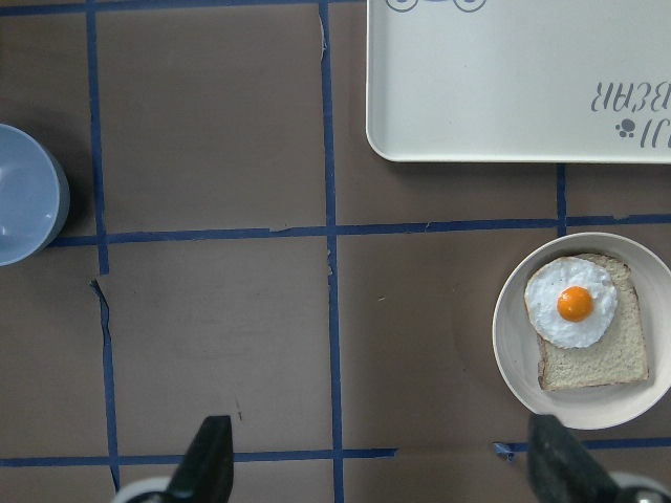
(1) Could you tell me the width of the fried egg at (569, 293)?
Solution: Just about 0.091 meters.
(2) Give me the direct distance from the fried egg at (569, 293) to the plate at (609, 406).
Solution: Estimated: 0.132 meters.
